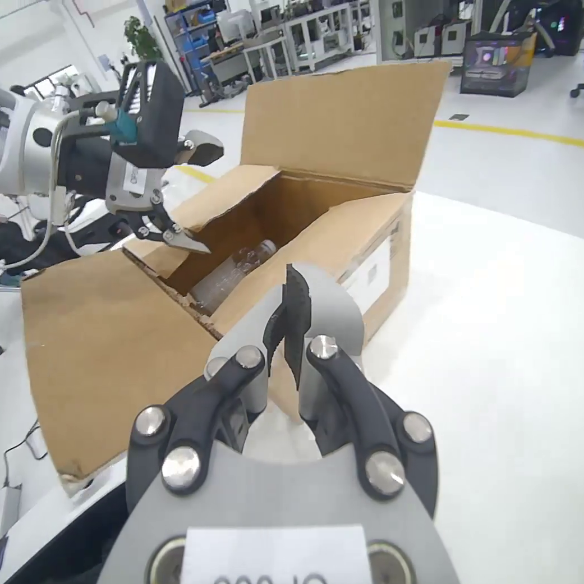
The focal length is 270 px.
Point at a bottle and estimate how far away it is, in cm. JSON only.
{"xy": [216, 286], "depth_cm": 44.2}
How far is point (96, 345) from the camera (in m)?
0.22
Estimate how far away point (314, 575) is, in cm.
4.6
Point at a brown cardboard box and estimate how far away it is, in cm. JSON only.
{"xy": [333, 148], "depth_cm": 32.1}
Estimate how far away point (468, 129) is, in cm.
179.9
